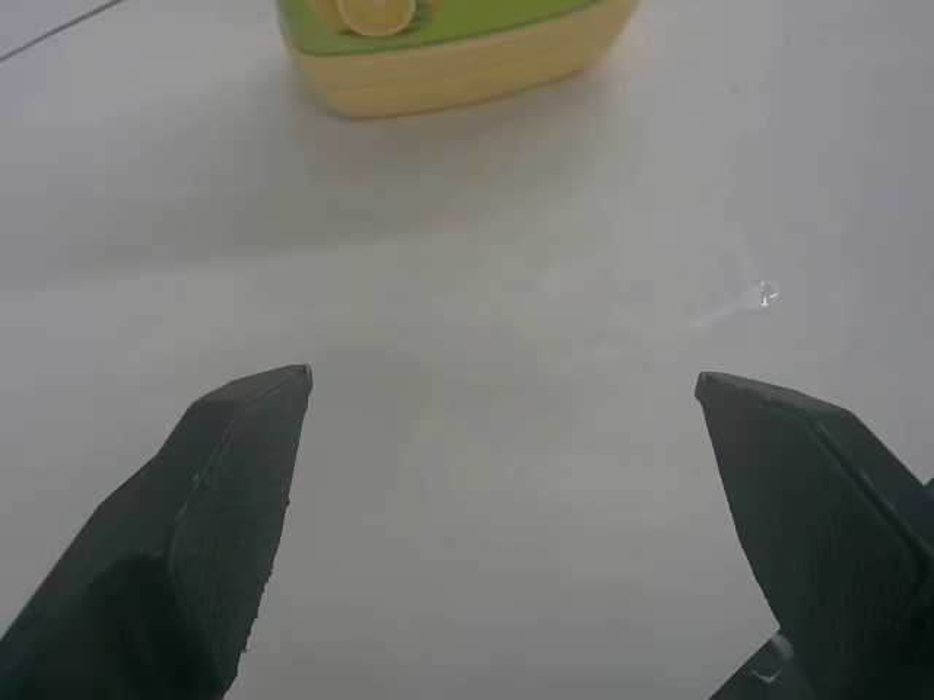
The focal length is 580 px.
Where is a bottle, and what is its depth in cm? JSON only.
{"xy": [377, 57], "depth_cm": 21.4}
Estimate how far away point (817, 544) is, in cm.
6.8
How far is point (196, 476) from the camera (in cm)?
6.2
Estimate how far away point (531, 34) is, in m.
0.215
